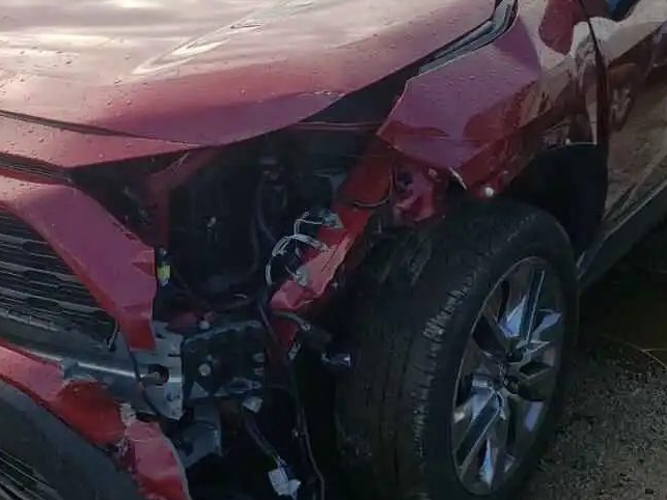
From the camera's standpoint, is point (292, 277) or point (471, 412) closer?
point (292, 277)

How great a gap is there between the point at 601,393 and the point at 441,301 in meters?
1.42

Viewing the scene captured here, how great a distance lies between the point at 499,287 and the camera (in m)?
2.52

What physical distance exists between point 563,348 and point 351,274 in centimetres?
83

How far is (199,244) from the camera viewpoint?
215 centimetres

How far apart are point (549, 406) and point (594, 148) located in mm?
682

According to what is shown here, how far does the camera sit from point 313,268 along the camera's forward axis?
2105mm

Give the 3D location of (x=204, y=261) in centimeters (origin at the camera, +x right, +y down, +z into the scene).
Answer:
(-26, 2, 217)

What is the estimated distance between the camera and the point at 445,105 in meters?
2.18

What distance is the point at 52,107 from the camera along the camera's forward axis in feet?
6.56

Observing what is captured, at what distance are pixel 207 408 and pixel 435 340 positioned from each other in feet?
1.63

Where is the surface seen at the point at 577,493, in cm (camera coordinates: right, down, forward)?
(65, 65, 299)

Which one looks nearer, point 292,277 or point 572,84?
point 292,277

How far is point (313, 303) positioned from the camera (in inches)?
82.6

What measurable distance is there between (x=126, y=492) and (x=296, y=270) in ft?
1.73

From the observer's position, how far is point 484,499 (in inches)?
102

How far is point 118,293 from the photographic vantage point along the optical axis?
1.92 metres

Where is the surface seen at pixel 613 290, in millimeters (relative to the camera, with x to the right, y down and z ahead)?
(1087, 154, 4281)

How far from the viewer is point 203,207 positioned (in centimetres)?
214

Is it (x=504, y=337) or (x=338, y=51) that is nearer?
(x=338, y=51)

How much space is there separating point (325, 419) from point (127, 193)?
678 mm
